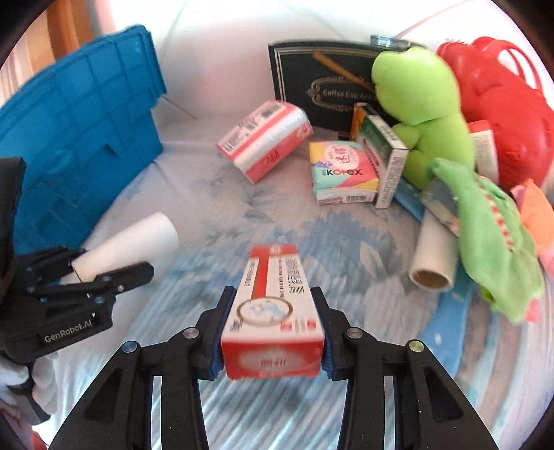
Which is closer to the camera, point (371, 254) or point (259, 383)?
point (259, 383)

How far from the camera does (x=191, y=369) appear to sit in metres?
0.06

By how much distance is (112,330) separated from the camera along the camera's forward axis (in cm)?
14.0

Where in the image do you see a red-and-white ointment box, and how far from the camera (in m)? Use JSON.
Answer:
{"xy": [272, 312], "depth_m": 0.085}

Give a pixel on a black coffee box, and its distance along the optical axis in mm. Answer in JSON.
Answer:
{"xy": [318, 80], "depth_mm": 245}

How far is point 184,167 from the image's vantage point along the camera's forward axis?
270mm

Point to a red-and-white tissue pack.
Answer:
(265,138)

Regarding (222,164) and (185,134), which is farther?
(185,134)

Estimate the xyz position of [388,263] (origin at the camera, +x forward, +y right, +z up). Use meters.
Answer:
(0.148, 0.090, -0.021)

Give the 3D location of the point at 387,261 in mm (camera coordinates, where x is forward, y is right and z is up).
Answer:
(149, 90, -20)

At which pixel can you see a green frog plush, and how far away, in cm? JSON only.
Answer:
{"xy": [425, 114], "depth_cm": 15.1}

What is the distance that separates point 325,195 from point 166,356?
0.17 m

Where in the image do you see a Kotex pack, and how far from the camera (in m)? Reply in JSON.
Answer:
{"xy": [342, 170], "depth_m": 0.183}

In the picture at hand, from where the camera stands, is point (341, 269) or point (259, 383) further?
point (341, 269)

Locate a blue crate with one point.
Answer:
[76, 132]

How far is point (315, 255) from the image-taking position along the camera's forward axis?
0.16 m

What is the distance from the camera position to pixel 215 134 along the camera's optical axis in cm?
31.9

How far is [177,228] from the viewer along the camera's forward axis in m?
0.20

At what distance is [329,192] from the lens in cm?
18.5

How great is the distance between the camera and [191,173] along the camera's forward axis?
25.8cm

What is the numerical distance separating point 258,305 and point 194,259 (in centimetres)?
10.7

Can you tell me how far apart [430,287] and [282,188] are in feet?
0.54

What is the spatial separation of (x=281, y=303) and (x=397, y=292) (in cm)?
9.8
